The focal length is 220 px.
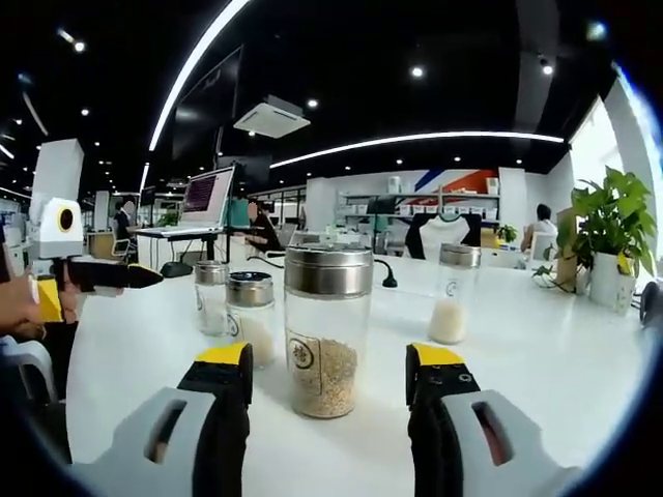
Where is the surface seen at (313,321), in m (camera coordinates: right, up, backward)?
(-0.009, -0.039, -0.112)

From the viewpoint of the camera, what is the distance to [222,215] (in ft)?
2.384

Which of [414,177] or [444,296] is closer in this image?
[444,296]

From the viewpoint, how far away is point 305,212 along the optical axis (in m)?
5.754

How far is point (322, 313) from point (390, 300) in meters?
0.318

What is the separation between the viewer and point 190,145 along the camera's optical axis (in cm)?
74.2

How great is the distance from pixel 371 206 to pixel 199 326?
4.017m

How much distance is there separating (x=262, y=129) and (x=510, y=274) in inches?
144.59

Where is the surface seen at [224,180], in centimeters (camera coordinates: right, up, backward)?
(-40.7, 26.1, -74.8)

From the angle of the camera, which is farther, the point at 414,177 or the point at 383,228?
the point at 414,177

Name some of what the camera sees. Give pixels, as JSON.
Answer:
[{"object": "white table", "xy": [538, 363]}]

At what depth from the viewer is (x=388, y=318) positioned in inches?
12.39

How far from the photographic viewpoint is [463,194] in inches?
160.89

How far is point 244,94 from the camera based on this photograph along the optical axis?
2.517m

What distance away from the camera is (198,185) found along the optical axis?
2.699ft

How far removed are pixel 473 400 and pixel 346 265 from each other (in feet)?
0.281

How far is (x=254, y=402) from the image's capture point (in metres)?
0.132

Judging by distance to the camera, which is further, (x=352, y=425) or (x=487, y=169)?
(x=487, y=169)
